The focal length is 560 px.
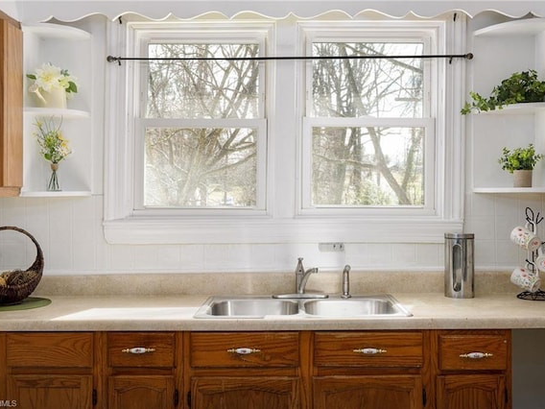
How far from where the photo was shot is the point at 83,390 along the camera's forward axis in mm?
2222

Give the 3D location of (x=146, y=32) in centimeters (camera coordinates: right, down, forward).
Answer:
(-65, -89, 289)

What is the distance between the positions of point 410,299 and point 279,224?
73 centimetres

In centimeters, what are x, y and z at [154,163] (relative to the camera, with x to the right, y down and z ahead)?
(-62, -21, 291)

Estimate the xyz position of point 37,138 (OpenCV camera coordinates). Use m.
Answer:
(-1.15, -0.32, 2.74)

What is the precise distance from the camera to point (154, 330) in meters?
2.20

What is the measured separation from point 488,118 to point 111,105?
190 centimetres

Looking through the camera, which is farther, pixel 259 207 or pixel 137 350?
pixel 259 207

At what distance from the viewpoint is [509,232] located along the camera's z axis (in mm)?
2804

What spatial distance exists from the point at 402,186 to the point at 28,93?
191cm

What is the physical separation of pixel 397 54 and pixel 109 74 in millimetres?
1481

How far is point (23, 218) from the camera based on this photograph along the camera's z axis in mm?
2800

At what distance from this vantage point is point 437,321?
219 cm

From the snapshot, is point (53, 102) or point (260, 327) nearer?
point (260, 327)

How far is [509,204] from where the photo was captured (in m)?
2.81

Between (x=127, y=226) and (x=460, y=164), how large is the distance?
5.57 feet

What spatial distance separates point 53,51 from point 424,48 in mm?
1892

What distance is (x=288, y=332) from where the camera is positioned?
2.21m

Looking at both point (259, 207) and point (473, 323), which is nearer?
point (473, 323)

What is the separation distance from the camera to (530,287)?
2581 millimetres

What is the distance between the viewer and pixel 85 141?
2803mm
